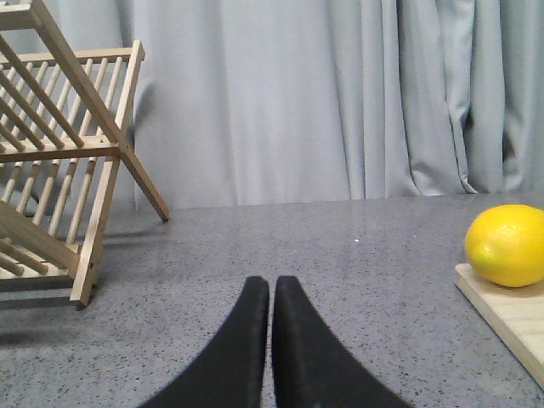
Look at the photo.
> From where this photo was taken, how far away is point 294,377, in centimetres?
7.2 centimetres.
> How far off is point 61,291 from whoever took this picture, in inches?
17.3 inches.
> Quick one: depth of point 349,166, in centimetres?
72.1 centimetres.
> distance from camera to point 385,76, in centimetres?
65.9 centimetres.
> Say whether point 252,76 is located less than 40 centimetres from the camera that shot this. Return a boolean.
False
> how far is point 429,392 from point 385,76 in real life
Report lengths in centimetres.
50.4 centimetres.
